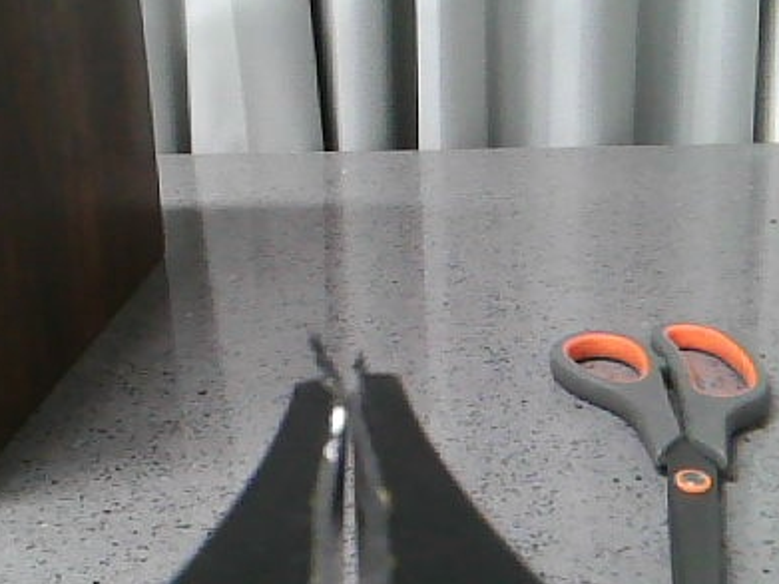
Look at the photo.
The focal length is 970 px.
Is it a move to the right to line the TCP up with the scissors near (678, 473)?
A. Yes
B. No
A
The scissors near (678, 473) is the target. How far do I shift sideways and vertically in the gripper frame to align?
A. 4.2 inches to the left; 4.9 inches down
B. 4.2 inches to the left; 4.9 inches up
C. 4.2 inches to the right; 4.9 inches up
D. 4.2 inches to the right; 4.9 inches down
D
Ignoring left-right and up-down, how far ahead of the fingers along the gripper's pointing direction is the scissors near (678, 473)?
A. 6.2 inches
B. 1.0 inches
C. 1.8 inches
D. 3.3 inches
A
